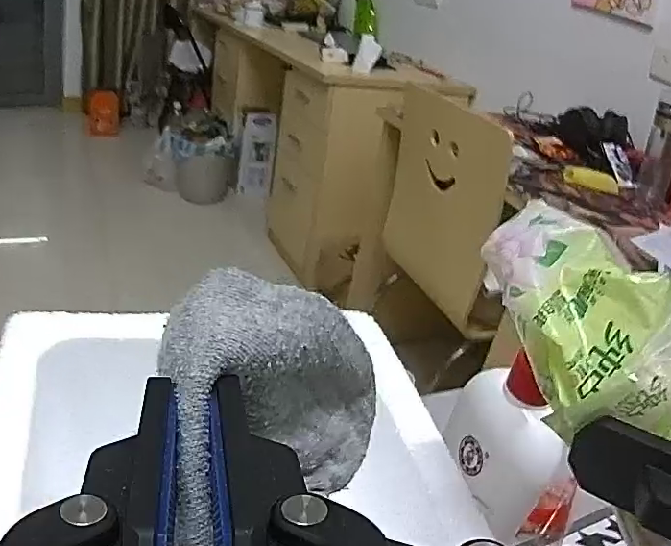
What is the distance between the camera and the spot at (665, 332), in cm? roughly 11.7 centimetres
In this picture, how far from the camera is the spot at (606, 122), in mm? roughly 1281 millimetres
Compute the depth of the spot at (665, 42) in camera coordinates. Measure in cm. roughly 123.8 centimetres
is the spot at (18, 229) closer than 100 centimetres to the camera no
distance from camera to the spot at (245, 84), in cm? roughly 244.6 centimetres
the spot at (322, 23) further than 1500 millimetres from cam yes
